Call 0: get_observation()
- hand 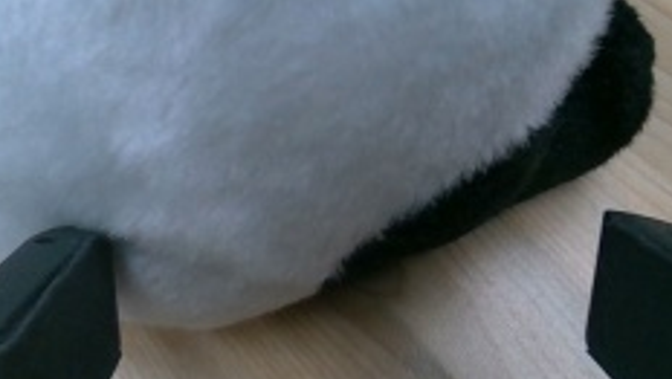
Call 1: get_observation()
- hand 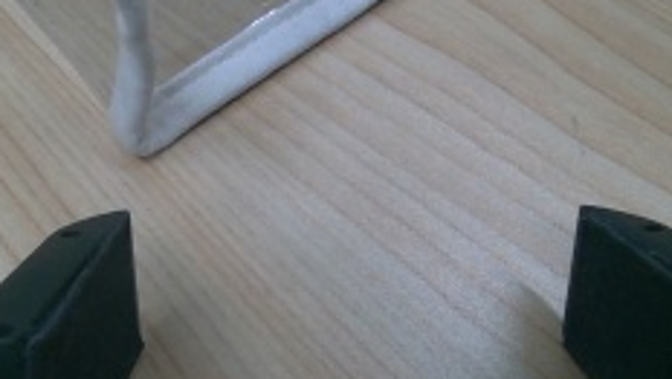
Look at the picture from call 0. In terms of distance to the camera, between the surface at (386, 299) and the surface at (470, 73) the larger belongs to the surface at (386, 299).
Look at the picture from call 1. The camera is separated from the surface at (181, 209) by 12cm.
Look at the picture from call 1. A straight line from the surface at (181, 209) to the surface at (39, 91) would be 4cm long.
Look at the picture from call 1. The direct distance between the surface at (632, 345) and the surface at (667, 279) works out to 1cm.
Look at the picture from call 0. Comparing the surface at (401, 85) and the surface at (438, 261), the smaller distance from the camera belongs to the surface at (401, 85).
